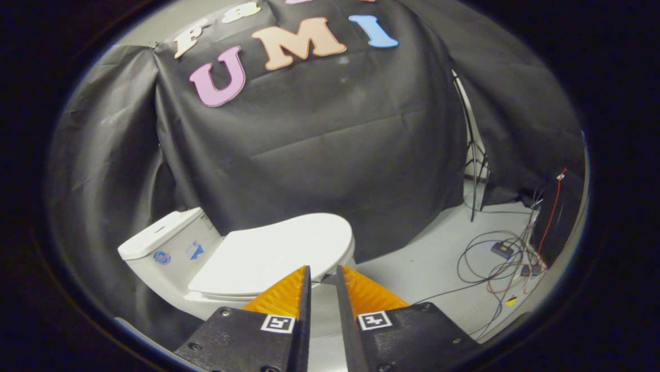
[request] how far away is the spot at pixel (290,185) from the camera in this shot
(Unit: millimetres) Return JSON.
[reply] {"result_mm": 684}
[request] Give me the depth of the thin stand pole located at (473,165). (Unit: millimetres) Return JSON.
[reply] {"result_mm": 875}
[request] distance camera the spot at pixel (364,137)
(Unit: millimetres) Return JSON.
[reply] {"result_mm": 660}
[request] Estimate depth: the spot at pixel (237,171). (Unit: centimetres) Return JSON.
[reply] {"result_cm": 64.7}
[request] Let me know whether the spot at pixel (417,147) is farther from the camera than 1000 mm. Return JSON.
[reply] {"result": false}
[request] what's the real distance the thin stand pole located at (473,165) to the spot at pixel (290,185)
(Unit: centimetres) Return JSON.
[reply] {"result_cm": 108.8}
